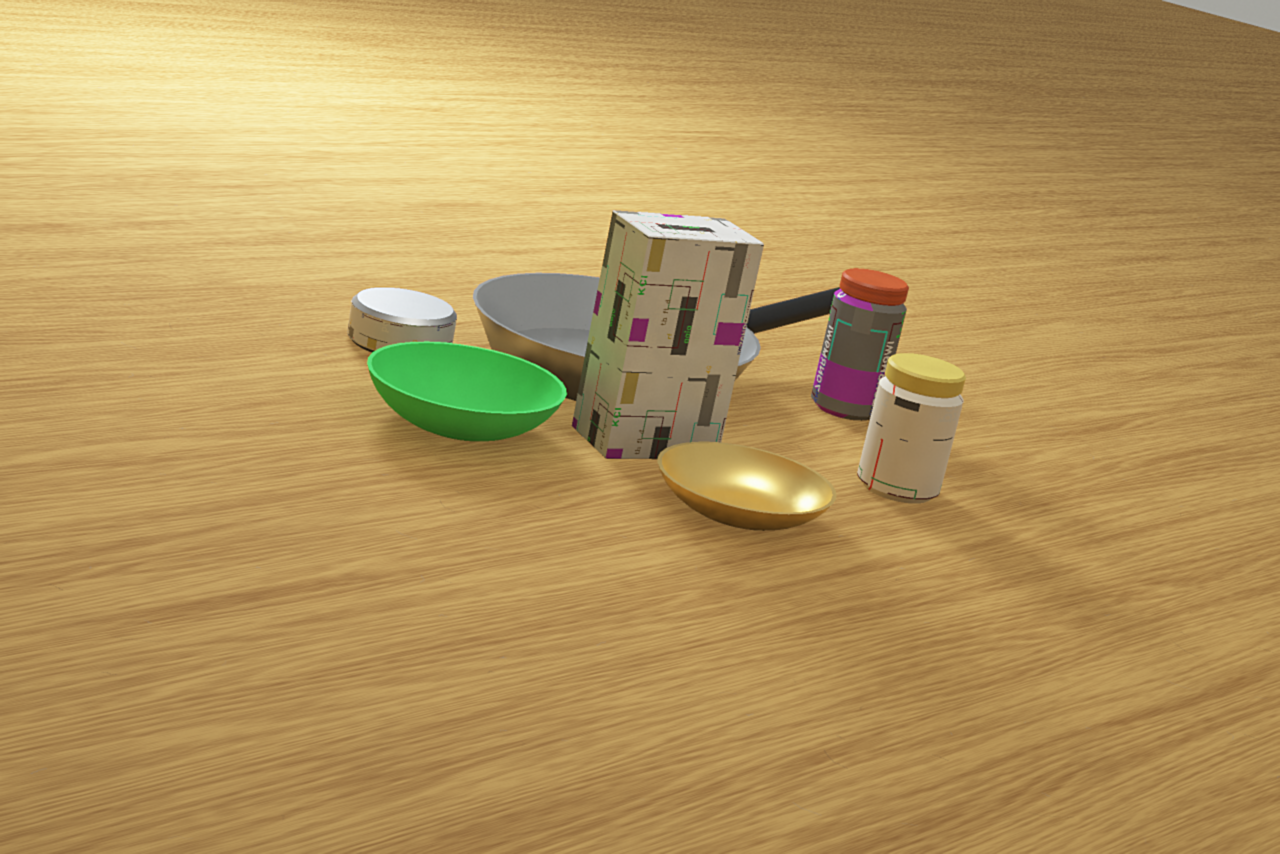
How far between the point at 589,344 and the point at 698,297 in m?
0.10

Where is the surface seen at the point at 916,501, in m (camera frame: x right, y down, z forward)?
(0.206, 0.056, 1.493)

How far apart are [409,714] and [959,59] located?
3.13m

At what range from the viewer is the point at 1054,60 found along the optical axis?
4.24 metres

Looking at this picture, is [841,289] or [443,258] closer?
[841,289]

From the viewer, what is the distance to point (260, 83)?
2.48 m

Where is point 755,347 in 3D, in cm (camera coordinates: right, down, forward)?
(9.5, -6.5, 164.8)

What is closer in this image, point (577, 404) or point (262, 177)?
point (577, 404)

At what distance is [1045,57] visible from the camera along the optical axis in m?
4.26

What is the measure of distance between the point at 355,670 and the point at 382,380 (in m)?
0.37

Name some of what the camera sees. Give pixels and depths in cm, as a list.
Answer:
- jar (912,428): 146.9 cm
- box (665,333): 144.1 cm

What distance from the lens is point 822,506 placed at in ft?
4.58

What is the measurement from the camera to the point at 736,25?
12.492ft

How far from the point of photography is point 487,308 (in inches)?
65.21

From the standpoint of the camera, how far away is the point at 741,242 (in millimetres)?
1440

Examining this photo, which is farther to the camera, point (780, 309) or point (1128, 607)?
point (780, 309)

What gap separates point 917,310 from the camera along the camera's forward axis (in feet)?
6.69

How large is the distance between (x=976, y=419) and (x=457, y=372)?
47.7 cm
